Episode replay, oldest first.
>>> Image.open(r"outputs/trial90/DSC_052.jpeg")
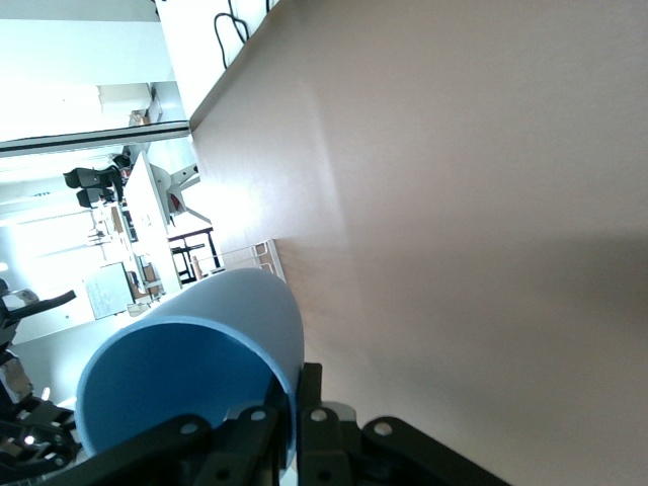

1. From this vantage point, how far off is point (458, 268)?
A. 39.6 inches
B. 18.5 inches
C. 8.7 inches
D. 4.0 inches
B
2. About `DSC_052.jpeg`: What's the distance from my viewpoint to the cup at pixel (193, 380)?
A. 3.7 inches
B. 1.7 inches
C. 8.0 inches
C
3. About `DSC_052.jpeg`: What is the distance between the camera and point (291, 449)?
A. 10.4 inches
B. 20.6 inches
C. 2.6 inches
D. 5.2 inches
D
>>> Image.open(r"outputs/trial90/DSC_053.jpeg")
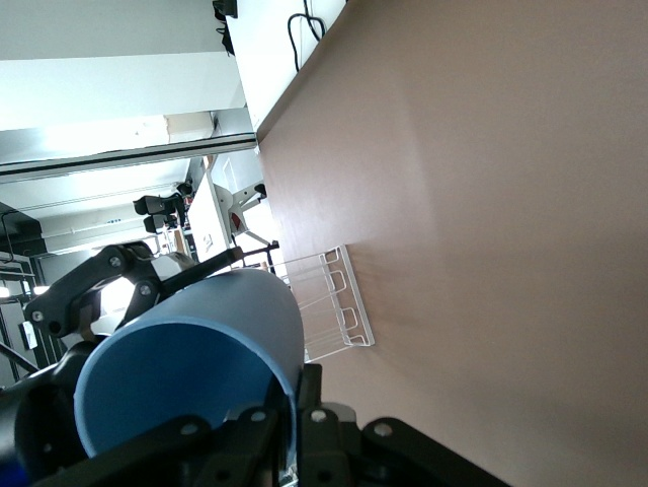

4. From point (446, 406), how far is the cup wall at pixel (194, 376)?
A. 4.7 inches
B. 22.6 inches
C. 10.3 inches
B
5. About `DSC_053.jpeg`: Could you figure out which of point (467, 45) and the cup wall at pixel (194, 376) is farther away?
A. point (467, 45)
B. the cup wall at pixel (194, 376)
A
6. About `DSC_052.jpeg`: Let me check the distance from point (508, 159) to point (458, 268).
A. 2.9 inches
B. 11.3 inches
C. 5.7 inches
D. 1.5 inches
C
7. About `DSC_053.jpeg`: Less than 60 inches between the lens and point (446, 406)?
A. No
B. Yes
B
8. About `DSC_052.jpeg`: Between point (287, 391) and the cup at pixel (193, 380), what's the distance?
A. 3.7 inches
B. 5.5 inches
A
